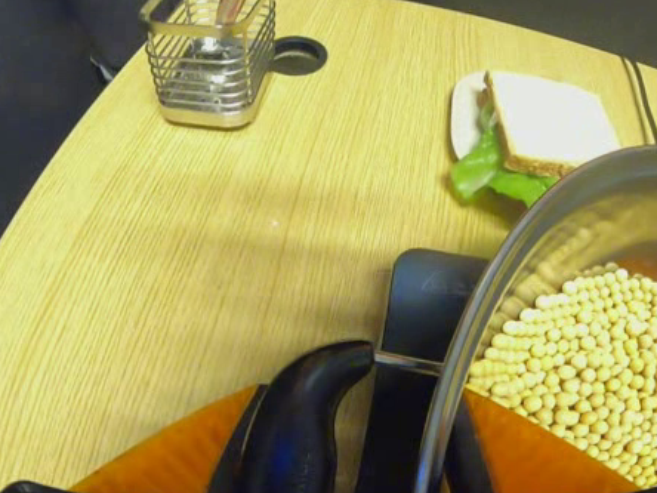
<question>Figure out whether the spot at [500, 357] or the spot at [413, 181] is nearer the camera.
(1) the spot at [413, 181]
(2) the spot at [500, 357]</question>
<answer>2</answer>
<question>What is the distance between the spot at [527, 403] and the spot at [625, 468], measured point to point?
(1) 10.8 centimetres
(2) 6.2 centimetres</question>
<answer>2</answer>
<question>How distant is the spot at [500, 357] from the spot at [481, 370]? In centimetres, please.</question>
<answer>1.2 centimetres</answer>
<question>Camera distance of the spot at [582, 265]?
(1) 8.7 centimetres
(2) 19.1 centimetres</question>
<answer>2</answer>
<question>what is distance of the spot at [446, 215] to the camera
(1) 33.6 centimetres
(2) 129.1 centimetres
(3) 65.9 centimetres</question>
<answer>1</answer>
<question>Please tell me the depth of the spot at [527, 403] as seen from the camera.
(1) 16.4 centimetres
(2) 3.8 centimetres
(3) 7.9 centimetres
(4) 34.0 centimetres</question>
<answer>1</answer>
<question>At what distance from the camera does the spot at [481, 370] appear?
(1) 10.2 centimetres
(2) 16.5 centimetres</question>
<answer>2</answer>
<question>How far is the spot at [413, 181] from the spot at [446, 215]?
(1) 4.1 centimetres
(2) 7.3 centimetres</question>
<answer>1</answer>
